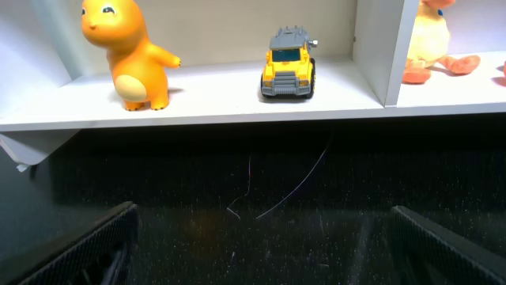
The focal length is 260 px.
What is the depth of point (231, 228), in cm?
28.5
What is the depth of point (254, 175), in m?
0.355
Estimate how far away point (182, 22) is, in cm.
43.7
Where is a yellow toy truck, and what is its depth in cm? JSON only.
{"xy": [288, 70], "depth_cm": 28.4}
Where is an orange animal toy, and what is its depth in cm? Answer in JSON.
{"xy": [113, 26], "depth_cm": 27.1}
